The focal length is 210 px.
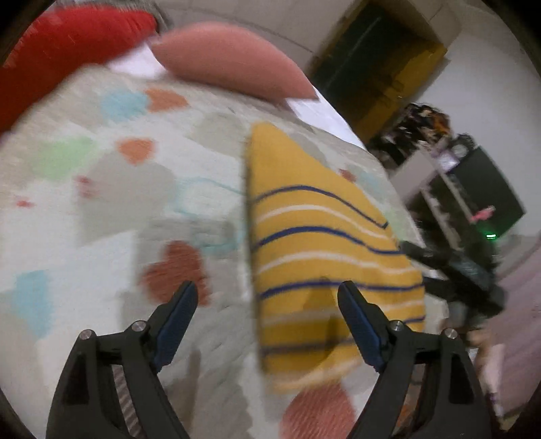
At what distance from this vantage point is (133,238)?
0.155 meters

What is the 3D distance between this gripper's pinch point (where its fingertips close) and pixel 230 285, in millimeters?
57

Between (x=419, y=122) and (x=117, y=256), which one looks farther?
(x=419, y=122)

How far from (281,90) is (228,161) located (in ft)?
0.969

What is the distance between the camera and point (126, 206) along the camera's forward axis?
167 mm

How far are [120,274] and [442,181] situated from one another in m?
1.893

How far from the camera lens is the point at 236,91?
1.406ft

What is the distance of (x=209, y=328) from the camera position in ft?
0.474

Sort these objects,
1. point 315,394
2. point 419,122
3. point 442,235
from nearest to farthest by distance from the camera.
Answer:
point 315,394, point 442,235, point 419,122

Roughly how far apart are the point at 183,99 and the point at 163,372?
39.4 centimetres

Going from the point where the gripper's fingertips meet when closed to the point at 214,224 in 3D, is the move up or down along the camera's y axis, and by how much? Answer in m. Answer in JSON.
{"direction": "up", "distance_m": 0.037}

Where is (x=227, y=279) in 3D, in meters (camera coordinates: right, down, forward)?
(-0.036, 0.047, 0.176)

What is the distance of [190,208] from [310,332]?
0.160 m

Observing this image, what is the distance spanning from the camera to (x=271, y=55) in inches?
14.37

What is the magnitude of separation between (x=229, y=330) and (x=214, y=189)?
0.152 metres

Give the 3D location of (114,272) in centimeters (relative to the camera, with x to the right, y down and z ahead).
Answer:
(-12.4, 3.8, 13.1)

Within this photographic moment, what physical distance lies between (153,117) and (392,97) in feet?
9.185

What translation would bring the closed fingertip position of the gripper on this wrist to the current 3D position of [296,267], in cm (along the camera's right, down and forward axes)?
(2.1, -0.4, 2.0)

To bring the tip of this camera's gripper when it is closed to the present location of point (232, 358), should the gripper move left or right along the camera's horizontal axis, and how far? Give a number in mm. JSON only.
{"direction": "left", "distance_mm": 27}

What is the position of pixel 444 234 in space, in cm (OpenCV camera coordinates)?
(134.3, 6.7, 116.7)

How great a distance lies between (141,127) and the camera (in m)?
0.232

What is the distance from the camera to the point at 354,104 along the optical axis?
2.425 meters

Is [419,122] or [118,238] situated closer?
[118,238]

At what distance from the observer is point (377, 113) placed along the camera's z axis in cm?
211.7

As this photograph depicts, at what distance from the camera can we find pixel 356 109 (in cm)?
241.8

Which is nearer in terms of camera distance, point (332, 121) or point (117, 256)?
point (117, 256)

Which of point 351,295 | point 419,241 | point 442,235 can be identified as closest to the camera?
point 351,295
